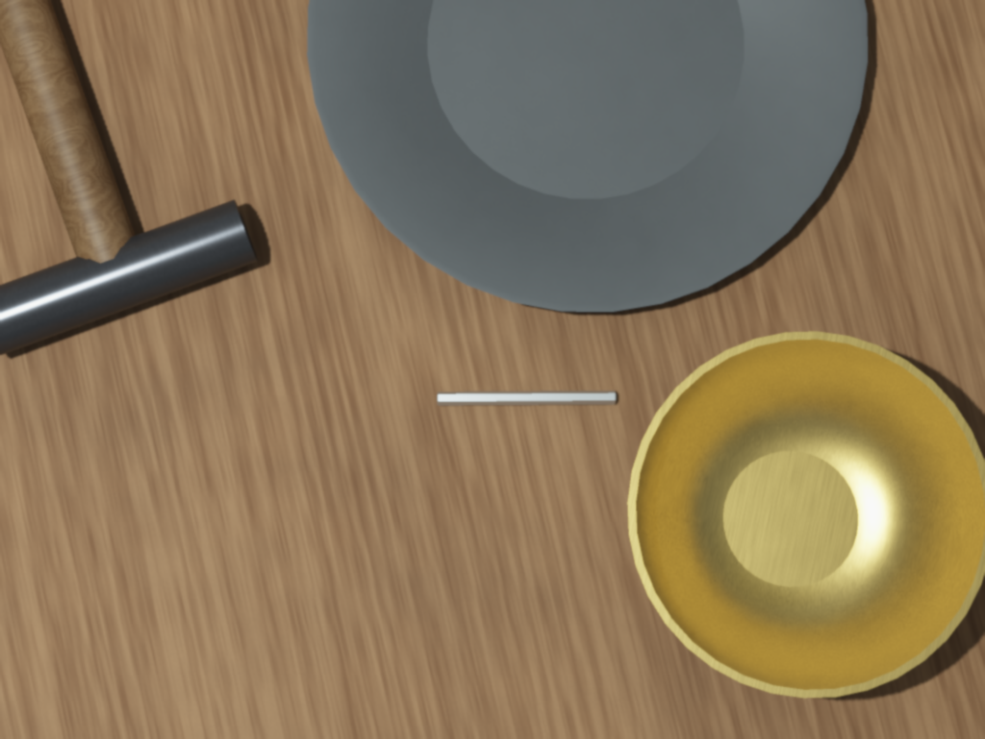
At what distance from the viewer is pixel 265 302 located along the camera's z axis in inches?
32.61

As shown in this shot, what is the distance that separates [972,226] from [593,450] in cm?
18.1

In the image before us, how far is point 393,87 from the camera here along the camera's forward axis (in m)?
0.830

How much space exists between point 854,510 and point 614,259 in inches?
5.49

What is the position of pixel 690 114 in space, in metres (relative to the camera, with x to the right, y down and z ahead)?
(0.081, -0.105, 0.835)

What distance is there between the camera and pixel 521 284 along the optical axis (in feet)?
2.671

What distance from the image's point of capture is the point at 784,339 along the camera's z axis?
77.5 cm

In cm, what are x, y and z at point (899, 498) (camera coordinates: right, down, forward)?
(16.2, 5.2, 81.0)

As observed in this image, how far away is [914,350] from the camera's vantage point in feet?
2.717

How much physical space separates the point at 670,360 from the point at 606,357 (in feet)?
0.086

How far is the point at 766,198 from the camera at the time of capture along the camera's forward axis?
2.693ft

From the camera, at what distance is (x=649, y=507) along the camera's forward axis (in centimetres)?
79.0

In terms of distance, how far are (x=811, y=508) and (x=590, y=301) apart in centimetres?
12.2

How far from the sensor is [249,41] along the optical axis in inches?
33.11

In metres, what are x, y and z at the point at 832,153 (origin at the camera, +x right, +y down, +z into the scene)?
(0.137, -0.087, 0.821)

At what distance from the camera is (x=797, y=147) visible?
824mm

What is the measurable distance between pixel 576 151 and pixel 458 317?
0.274 feet

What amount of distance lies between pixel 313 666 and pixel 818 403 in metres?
0.227
